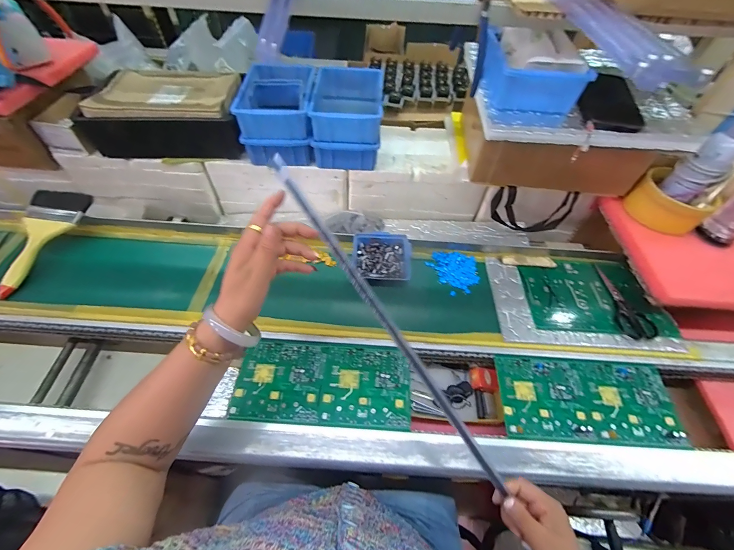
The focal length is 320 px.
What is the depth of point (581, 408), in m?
0.486
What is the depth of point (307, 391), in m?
0.492
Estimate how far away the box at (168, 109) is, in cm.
67.7
